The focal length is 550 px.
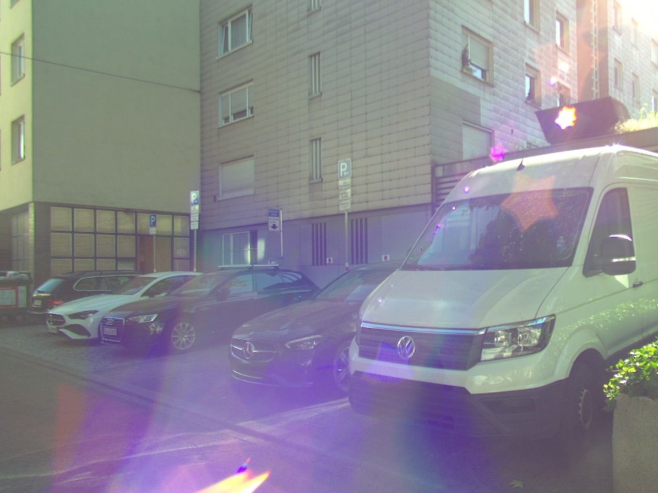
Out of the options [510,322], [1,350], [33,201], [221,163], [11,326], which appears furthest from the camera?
[221,163]

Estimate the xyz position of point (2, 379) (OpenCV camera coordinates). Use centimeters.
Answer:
(-470, 190, 867)

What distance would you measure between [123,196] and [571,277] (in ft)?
66.4

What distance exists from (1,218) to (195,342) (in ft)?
54.0

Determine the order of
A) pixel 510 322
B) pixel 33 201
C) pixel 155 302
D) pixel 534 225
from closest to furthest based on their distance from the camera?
pixel 510 322, pixel 534 225, pixel 155 302, pixel 33 201

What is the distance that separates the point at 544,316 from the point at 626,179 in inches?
79.4

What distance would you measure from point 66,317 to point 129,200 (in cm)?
1068

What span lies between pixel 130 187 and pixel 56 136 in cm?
284

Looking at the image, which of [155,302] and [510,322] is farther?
[155,302]

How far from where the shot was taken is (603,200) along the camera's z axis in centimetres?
430

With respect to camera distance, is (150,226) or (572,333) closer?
(572,333)

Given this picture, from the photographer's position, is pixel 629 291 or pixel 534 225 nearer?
pixel 629 291

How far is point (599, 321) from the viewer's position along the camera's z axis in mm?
4002

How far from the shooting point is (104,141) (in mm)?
21320

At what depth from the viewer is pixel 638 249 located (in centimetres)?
401

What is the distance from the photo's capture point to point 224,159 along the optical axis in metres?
22.4

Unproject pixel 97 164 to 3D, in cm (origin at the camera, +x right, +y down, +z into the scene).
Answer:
(-820, -284, 2114)

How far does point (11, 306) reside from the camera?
1640 cm

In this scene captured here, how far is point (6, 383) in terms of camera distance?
8247mm

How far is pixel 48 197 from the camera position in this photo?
20009 millimetres

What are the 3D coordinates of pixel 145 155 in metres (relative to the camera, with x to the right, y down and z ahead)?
(-6.91, -3.39, 22.30)

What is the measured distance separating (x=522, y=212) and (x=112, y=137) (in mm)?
18843

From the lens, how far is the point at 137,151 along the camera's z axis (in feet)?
72.5
